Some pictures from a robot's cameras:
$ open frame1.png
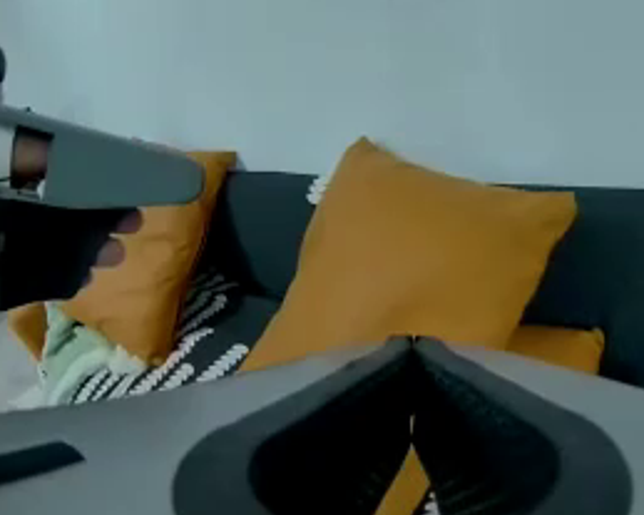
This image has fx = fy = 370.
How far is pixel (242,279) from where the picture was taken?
1.051 meters

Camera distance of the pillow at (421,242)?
0.418 meters

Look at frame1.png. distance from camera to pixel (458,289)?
0.387 meters

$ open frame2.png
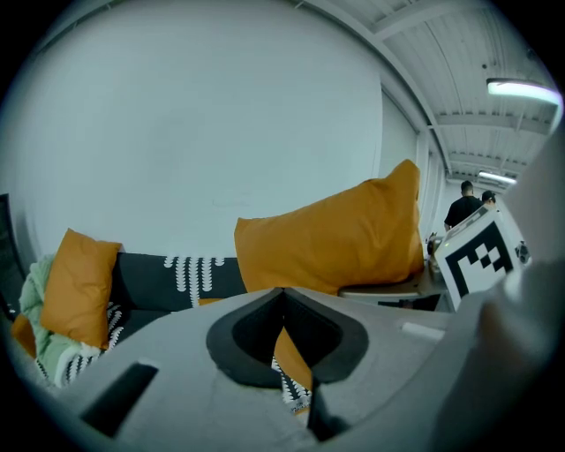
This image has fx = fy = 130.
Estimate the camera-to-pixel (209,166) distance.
0.553 meters

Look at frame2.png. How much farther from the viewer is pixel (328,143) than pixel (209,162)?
0.197 meters

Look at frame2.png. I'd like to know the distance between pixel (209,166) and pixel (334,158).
0.734 meters

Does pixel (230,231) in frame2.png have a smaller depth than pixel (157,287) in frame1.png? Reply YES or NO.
YES

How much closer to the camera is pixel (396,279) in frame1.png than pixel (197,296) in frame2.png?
0.139 meters

